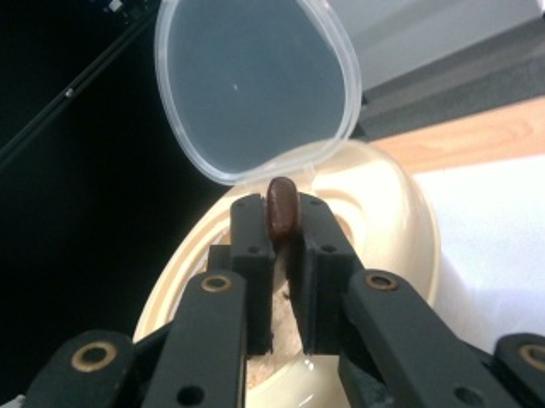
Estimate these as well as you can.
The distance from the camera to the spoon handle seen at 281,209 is 9.4 centimeters.
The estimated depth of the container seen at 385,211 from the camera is 16.5 centimeters.
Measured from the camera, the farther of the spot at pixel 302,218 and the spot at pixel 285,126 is the spot at pixel 285,126.
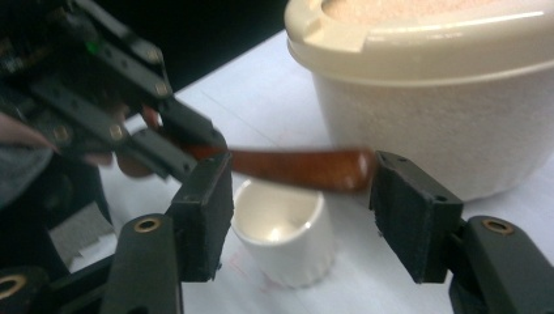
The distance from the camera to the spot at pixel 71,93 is 14.4 centimeters.
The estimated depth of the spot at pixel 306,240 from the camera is 16.7 centimeters.
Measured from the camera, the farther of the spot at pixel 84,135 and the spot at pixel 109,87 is the spot at pixel 109,87.
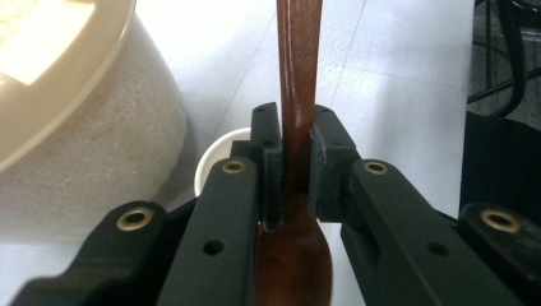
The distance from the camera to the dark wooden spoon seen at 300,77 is 9.0 centimeters.
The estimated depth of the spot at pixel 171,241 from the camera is 6.8 centimeters.
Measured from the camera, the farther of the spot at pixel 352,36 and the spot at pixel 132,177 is the spot at pixel 352,36.
